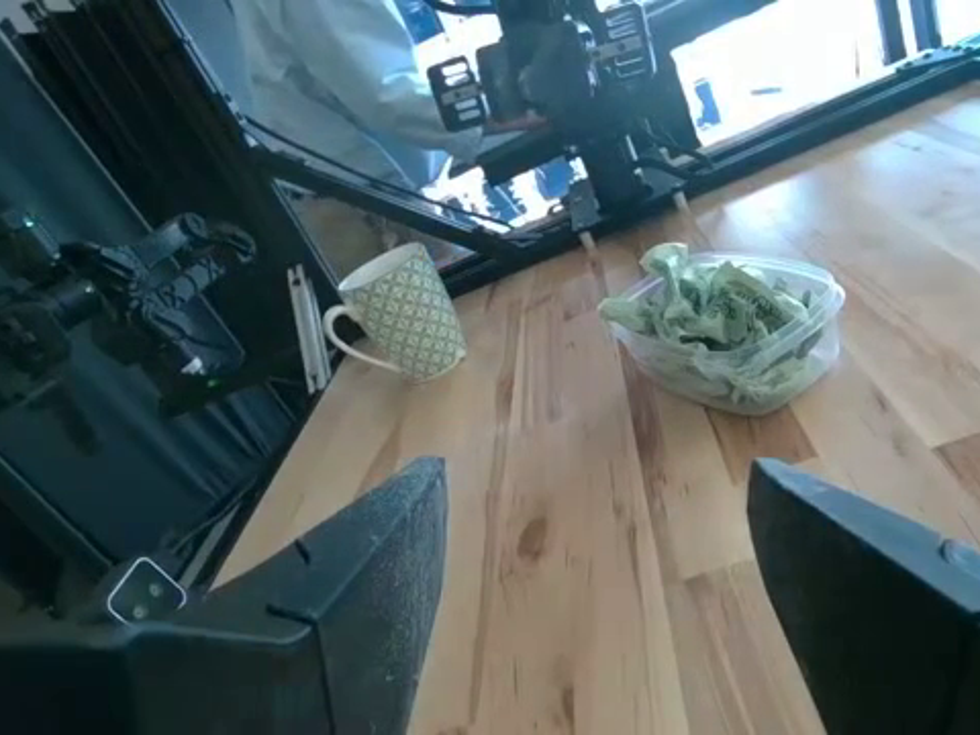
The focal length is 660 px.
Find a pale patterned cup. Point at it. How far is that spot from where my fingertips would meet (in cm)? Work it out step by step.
Where the fingertips would meet: pixel (602, 483), depth ~ 10.9 cm
Pale patterned cup: pixel (399, 307), depth ~ 55.0 cm
Forward = object depth - fingertip depth = 55.0 - 10.9 = 44.1 cm
Right of the fingertips ~ -12.6 cm
Down from the fingertips ~ -7.1 cm
Distance = sqrt(forward**2 + right**2 + down**2) = sqrt(44.1**2 + (-12.6)**2 + (-7.1)**2) = 46.4 cm
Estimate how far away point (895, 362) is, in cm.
35.3
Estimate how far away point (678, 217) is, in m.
0.670
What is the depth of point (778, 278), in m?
0.390
